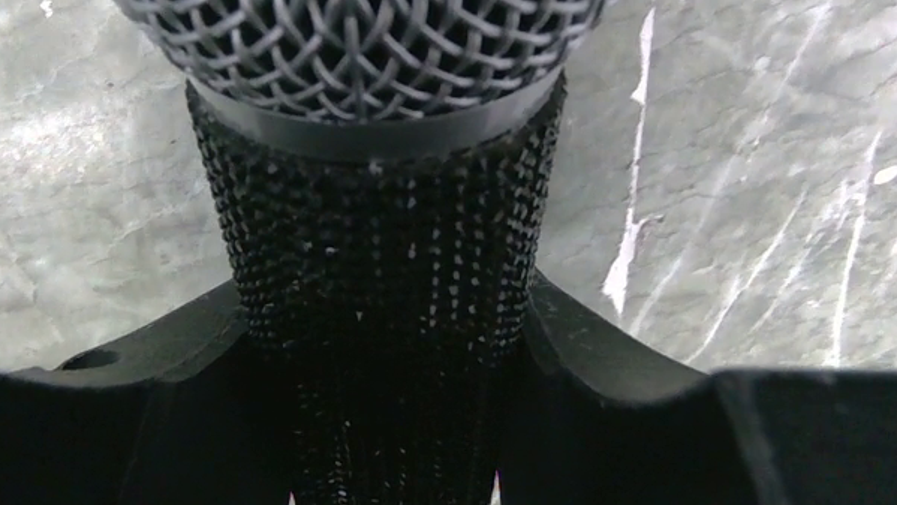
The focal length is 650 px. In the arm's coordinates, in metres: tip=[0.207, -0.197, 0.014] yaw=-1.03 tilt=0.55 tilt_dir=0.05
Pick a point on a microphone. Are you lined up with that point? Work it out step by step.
Microphone: pixel (379, 237)
Going straight down, the gripper lands at: (401, 241)
Error right in the picture ≈ -0.018 m
Error up in the picture ≈ 0.039 m
Picture right, in the arm's axes = (cos(yaw), sin(yaw)) = (cos(-1.03), sin(-1.03)) = (0.515, -0.857)
Picture up, in the arm's axes = (-sin(yaw), cos(yaw)) = (0.857, 0.515)
Move = error right × picture right + error up × picture up = -0.018 × (0.515, -0.857) + 0.039 × (0.857, 0.515) = (0.024, 0.036) m
New position = tip + move = (0.207, -0.197) + (0.024, 0.036) = (0.231, -0.161) m
Length of the move = √(0.024² + 0.036²) = 0.043 m
Lined up (within 0.02 m)? 0.043 ≥ 0.02, so no
